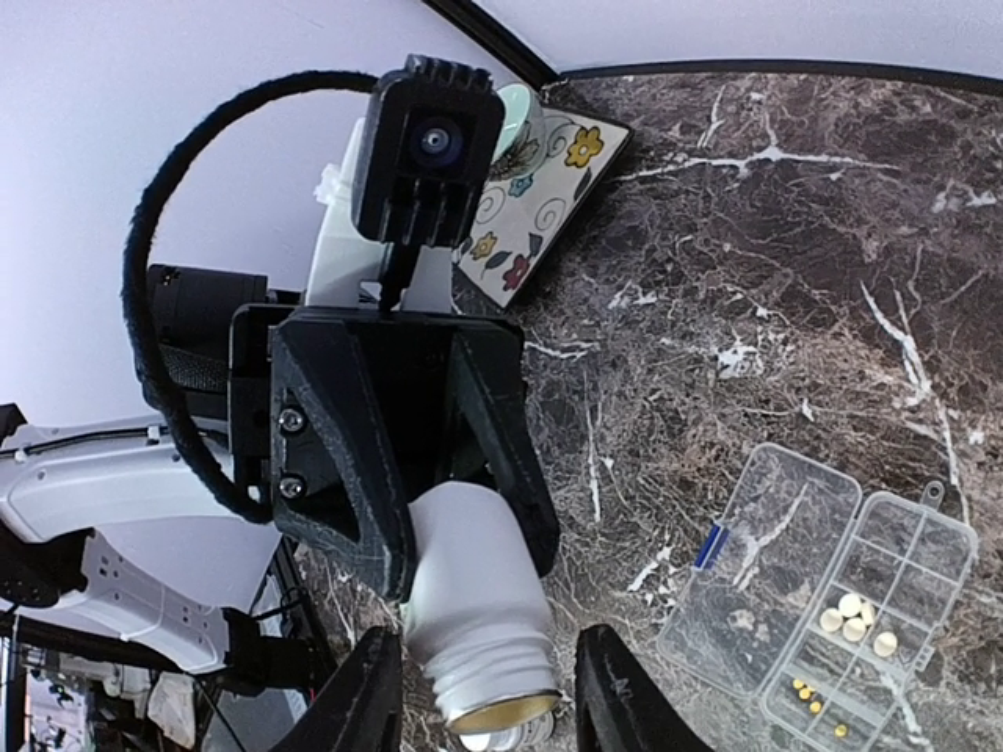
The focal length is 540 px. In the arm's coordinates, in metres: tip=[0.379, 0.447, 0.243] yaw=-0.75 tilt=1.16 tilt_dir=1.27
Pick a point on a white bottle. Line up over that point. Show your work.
White bottle: pixel (478, 610)
Going straight down, the gripper lands at: (488, 649)
Gap right in the image ≈ 0.006 m
Gap up in the image ≈ 0.007 m
Image right, in the arm's axes = (cos(yaw), sin(yaw)) = (cos(-0.75), sin(-0.75)) = (0.732, -0.682)
Image up, in the arm's axes = (-sin(yaw), cos(yaw)) = (0.682, 0.732)
Move = gap right × image right + gap up × image up = 0.006 × (0.732, -0.682) + 0.007 × (0.682, 0.732) = (0.009, 0.001) m
Goal = tip + move = (0.379, 0.447) + (0.009, 0.001) = (0.388, 0.448) m
Length of the move = √(0.009² + 0.001²) = 0.009 m
Lined up before moving (within 0.02 m)? 0.009 < 0.02, so yes
